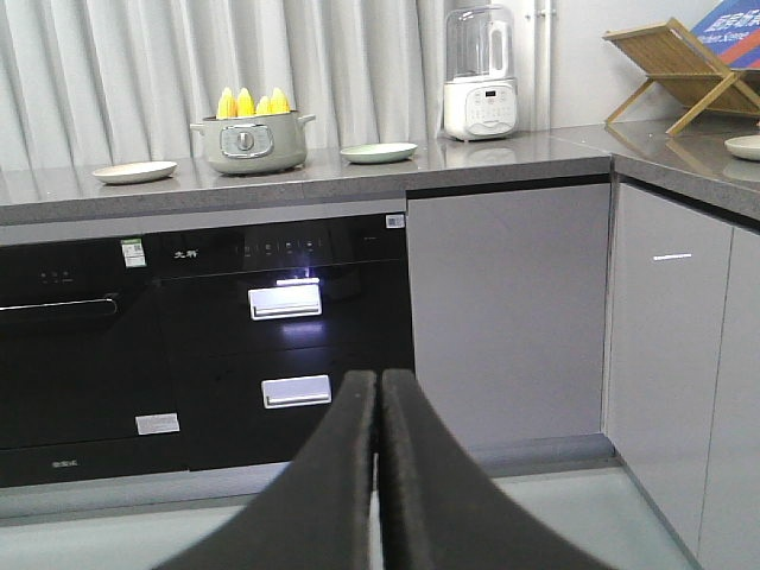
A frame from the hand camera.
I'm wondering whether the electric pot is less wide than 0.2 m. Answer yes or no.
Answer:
yes
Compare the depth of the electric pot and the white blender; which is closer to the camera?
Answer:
the electric pot
